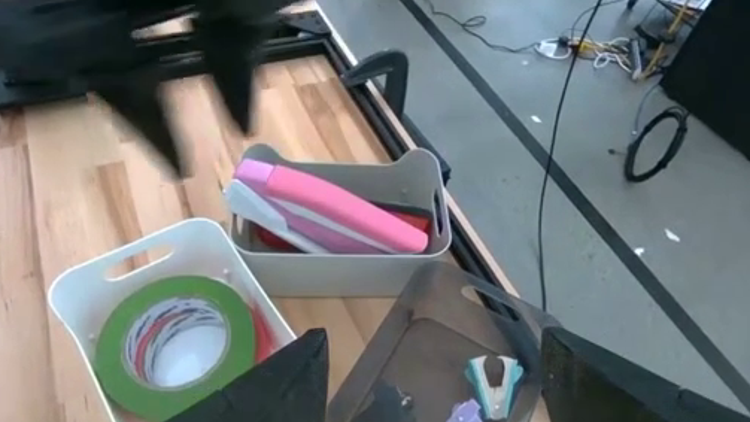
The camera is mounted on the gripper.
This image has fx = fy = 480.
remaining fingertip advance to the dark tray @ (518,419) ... 24.2 centimetres
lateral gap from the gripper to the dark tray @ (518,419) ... Right by 9.4 centimetres
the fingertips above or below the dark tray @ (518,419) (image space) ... Above
